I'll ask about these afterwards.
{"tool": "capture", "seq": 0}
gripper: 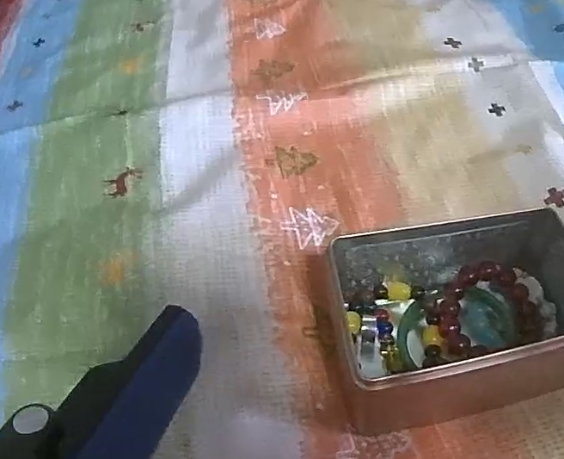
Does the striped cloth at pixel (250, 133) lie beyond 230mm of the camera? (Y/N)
Y
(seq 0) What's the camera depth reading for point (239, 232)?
370mm
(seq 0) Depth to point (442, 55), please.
494mm
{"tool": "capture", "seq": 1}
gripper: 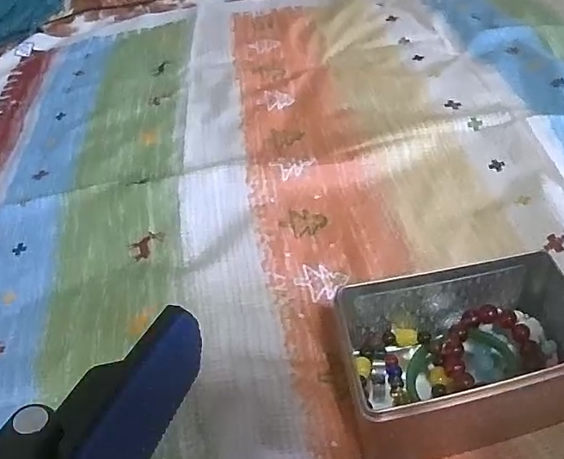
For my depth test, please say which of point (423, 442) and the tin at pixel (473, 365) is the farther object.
The tin at pixel (473, 365)
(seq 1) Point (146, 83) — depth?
648mm
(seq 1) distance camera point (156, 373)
103mm
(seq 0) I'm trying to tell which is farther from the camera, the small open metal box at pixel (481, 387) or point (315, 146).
Point (315, 146)
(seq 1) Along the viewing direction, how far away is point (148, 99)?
619mm
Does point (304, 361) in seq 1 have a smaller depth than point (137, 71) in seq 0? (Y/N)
Y
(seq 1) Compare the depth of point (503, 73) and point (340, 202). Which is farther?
Point (503, 73)
